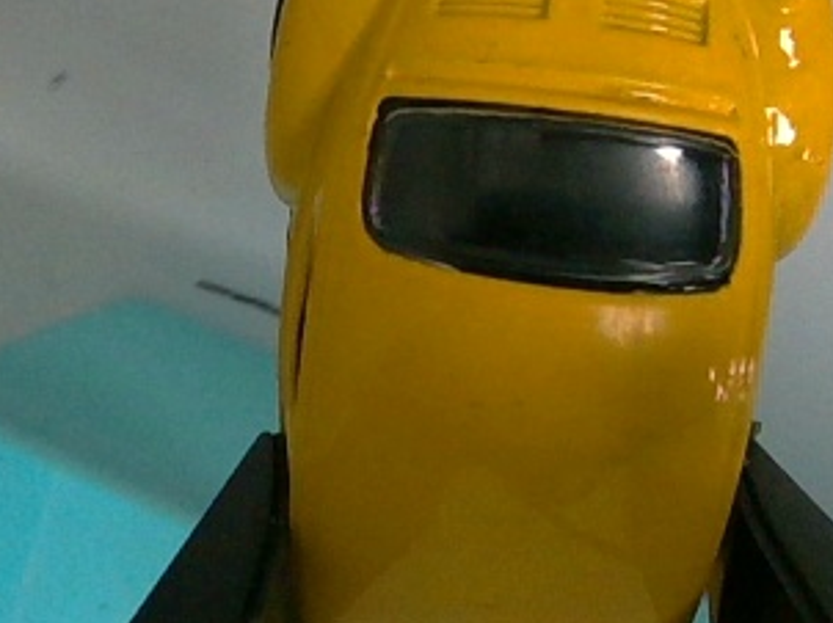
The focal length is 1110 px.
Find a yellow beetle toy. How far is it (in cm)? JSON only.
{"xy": [542, 279], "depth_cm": 7.8}
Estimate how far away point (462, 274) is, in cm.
7.8
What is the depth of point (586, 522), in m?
0.081
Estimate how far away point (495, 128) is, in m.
0.078
